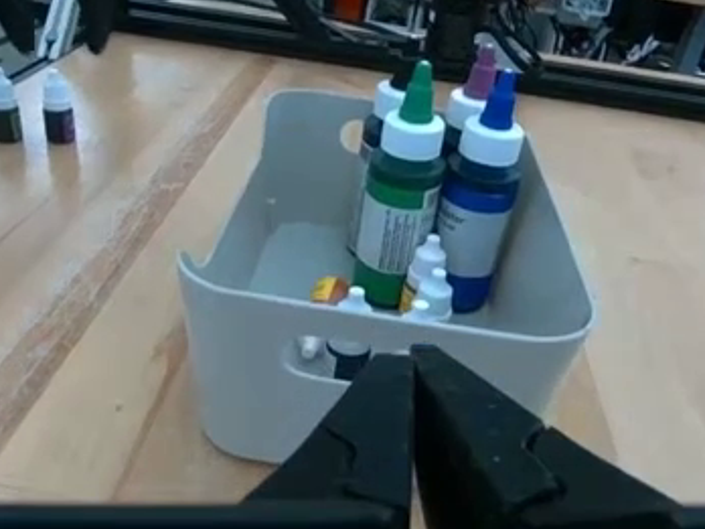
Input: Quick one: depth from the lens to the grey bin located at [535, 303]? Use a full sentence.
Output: The camera is separated from the grey bin located at [535, 303] by 27.6 centimetres.
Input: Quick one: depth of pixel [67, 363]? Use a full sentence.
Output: The camera is separated from pixel [67, 363] by 27.5 centimetres.
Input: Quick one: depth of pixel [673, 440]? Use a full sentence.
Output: The camera is separated from pixel [673, 440] by 28.4 centimetres.
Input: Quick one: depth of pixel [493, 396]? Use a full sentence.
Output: The camera is separated from pixel [493, 396] by 8.6 centimetres.
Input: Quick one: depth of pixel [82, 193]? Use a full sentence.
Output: The camera is separated from pixel [82, 193] by 39.7 centimetres.
